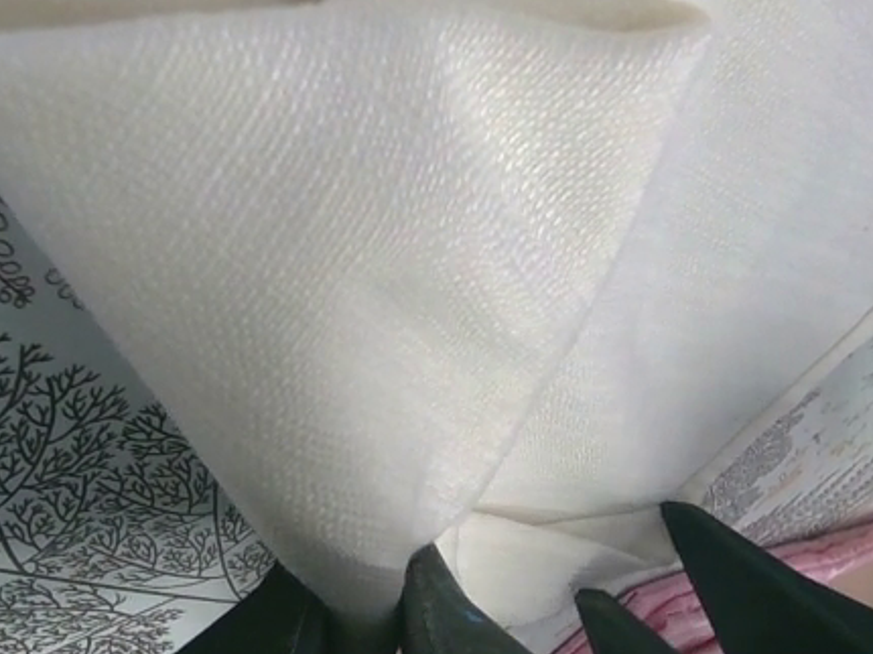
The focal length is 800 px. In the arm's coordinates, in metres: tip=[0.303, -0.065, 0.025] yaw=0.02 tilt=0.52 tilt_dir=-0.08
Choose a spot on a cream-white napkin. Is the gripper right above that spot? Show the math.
Cream-white napkin: at (459, 238)
Spot straight below the gripper: (338, 500)
Error right in the image ≈ 0.016 m
Error up in the image ≈ 0.062 m
Image right, in the arm's axes = (cos(yaw), sin(yaw)) = (cos(0.02), sin(0.02)) = (1.000, 0.020)
Image up, in the arm's axes = (-sin(yaw), cos(yaw)) = (-0.020, 1.000)
Move = error right * image right + error up * image up = 0.016 * (1.000, 0.020) + 0.062 * (-0.020, 1.000) = (0.015, 0.062) m
New position = tip + move = (0.303, -0.065) + (0.015, 0.062) = (0.318, -0.003) m
Distance to move = sqrt(0.015^2 + 0.062^2) = 0.064 m
Lined up (within 0.02 m)? 0.064 >= 0.02, so no
